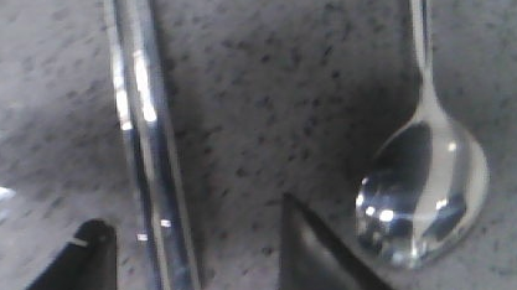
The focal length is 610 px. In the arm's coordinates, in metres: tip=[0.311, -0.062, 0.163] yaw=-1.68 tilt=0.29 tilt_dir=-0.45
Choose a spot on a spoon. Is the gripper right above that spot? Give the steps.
Spoon: pixel (422, 195)
Where the gripper would land: (186, 198)
Offset right in the picture ≈ 0.066 m
Offset up in the picture ≈ -0.002 m
Picture right, in the arm's axes = (cos(yaw), sin(yaw)) = (cos(-1.68), sin(-1.68)) = (-0.109, -0.994)
Picture up, in the arm's axes = (-sin(yaw), cos(yaw)) = (0.994, -0.109)
Move = offset right * picture right + offset up * picture up = 0.066 * (-0.109, -0.994) + (-0.002) * (0.994, -0.109) = (-0.009, -0.065) m
Target = tip + move = (0.311, -0.062) + (-0.009, -0.065) = (0.302, -0.127) m
Length of the move = sqrt((-0.009)^2 + (-0.065)^2) = 0.066 m
Lined up (within 0.02 m)? 0.066 >= 0.02, so no
